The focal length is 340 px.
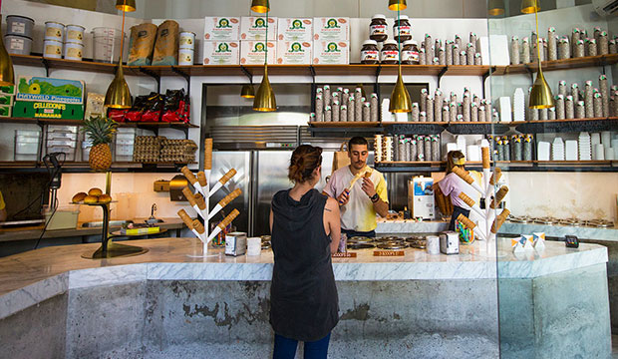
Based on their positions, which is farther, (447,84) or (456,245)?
(447,84)

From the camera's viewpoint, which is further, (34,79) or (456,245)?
(34,79)

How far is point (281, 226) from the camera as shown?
1.68 metres

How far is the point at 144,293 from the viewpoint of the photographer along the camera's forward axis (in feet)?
6.81

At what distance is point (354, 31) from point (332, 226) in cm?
400

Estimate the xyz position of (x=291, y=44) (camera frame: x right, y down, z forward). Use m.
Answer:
(-0.22, -1.72, 4.38)

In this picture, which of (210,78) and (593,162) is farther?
(210,78)

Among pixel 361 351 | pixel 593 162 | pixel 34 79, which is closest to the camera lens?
pixel 593 162

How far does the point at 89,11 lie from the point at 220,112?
220 centimetres

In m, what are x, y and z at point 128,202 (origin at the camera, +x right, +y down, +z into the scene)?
(-2.52, 0.33, 4.78)

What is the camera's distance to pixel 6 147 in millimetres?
4250

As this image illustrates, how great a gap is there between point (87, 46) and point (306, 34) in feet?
9.63

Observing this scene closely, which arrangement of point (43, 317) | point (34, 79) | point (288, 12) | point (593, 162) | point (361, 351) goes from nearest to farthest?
point (593, 162) < point (43, 317) < point (361, 351) < point (34, 79) < point (288, 12)

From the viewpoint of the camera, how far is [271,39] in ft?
14.4

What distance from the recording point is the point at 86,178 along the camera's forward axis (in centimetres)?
459

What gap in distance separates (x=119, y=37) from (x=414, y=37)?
4.05m

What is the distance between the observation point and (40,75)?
4.43 meters

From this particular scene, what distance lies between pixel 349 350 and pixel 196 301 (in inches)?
38.2

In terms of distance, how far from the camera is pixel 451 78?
4.75 metres

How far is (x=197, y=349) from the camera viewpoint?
82.1 inches

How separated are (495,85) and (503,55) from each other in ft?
0.26

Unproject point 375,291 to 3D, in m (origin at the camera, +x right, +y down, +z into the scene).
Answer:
(0.40, 0.68, 2.08)

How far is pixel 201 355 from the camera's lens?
208 centimetres
